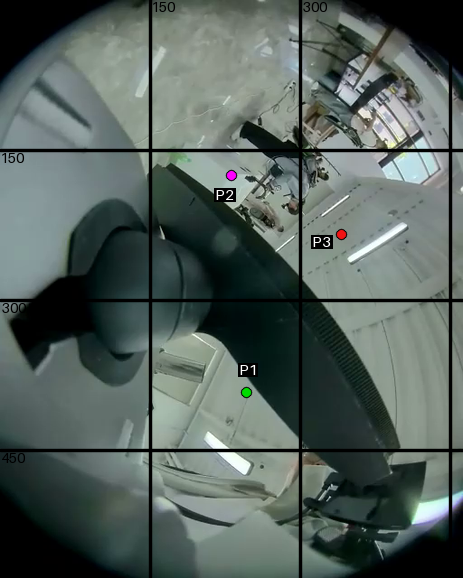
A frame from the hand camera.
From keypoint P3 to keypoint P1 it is 4.5 meters.
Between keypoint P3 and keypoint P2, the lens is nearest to keypoint P2.
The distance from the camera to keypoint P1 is 2.2 meters.
